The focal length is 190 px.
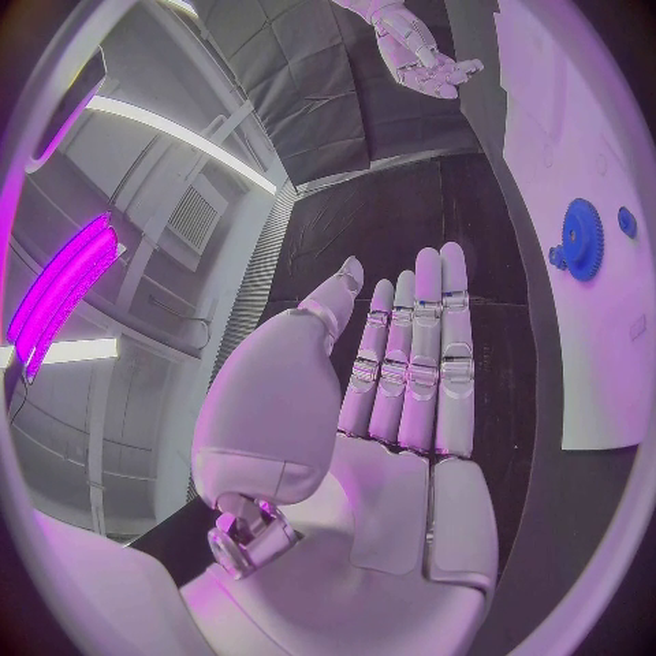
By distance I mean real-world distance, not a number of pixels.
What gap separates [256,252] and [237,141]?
1.577 m

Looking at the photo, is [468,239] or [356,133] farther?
[356,133]

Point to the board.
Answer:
(574, 371)

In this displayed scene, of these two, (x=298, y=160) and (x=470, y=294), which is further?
(x=298, y=160)

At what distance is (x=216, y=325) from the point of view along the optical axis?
53.96 inches

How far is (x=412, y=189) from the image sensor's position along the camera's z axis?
86.8cm

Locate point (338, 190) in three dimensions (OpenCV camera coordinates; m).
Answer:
(0.050, -0.780, 1.161)

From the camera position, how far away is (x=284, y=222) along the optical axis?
1351 mm

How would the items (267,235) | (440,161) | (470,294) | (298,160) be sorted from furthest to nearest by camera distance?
(267,235)
(298,160)
(440,161)
(470,294)

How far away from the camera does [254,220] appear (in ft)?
5.524

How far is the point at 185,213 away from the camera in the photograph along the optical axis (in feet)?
4.493

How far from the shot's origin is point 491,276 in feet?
1.898

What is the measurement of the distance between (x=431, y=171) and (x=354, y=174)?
21.22 inches

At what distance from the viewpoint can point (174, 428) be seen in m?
1.209

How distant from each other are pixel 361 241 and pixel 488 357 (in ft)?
2.384

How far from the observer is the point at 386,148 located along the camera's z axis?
0.959 metres

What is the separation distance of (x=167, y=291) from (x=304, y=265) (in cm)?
145.8

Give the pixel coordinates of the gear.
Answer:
(584, 239)

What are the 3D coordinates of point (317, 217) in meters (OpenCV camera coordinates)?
(-0.090, -0.602, 1.160)
